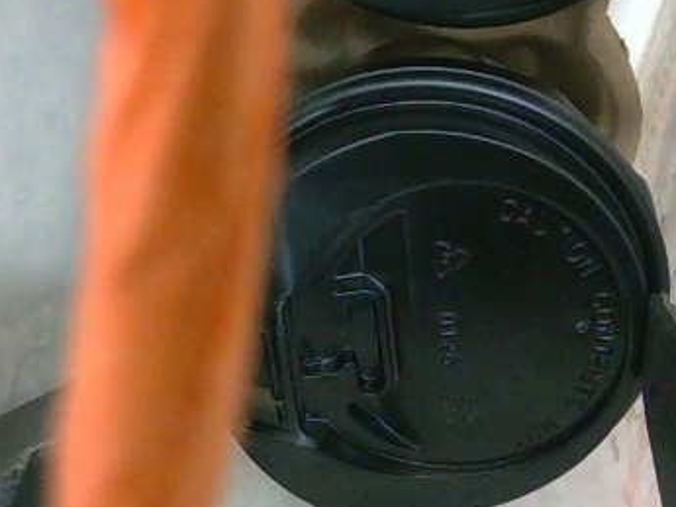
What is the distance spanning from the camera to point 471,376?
5.76 inches

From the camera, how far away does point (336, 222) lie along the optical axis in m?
0.137

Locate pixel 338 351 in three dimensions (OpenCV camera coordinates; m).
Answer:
(0.001, 0.017, 0.146)

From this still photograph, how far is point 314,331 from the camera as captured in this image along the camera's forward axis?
14.4 cm

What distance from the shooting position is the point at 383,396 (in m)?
0.148

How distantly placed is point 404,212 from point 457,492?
0.055m

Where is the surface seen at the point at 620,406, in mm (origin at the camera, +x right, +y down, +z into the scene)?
(50, 27, 145)

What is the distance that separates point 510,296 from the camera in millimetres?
140

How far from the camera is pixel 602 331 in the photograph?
0.141 metres

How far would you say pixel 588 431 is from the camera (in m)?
0.147

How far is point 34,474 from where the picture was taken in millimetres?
83

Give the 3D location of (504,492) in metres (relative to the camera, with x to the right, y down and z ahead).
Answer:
(0.031, 0.044, 0.156)

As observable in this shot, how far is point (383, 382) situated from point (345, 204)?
0.033 meters

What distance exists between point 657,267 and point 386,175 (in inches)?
1.91

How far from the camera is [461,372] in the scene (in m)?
0.146

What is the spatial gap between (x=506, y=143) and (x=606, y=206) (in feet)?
0.066

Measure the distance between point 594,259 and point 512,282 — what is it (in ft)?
0.047

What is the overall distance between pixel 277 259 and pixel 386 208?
0.020 m
